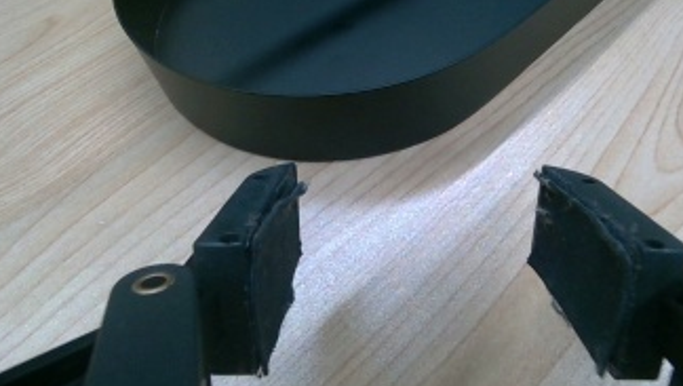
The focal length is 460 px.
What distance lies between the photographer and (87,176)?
15.6cm

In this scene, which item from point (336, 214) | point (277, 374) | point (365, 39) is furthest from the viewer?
point (365, 39)

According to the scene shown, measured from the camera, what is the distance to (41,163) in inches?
6.34

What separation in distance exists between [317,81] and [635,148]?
10.8 centimetres

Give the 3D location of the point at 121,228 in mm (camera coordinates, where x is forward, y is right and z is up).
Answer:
(144, -66, -11)

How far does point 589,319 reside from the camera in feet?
0.249

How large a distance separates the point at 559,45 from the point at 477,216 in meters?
0.081

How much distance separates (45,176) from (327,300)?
0.348 feet

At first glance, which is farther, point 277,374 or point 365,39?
point 365,39

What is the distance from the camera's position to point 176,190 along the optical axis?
14.9 centimetres

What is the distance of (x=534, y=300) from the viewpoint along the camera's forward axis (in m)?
0.117

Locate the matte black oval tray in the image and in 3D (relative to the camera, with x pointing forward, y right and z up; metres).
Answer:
(275,114), at (0.130, -0.018, 0.022)

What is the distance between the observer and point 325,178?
14.5 centimetres

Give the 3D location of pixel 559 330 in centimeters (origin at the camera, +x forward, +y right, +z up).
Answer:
(11.3, 5.5, -3.4)

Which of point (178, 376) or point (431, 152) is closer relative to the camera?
point (178, 376)

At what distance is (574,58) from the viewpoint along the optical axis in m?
0.159

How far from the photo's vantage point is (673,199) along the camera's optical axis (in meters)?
0.126

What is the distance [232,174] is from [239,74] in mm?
43
